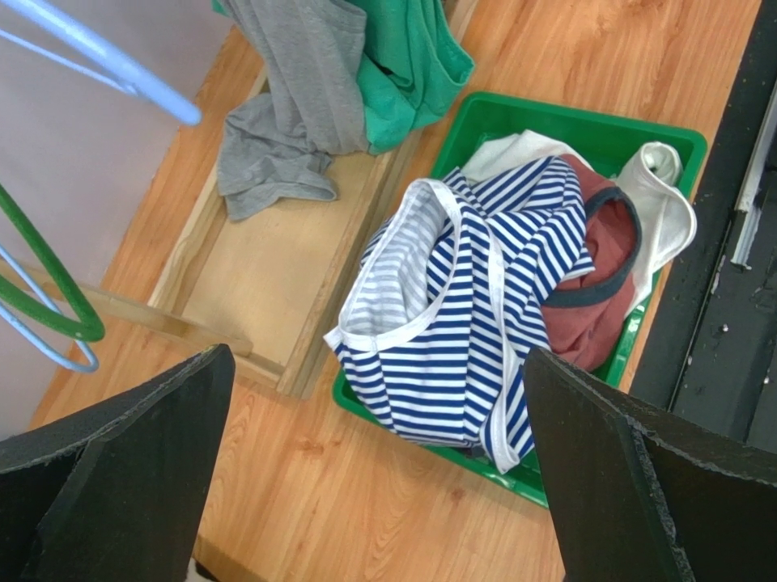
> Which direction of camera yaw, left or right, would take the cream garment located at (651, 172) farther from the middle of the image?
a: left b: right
a
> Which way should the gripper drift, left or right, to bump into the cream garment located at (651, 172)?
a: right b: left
a
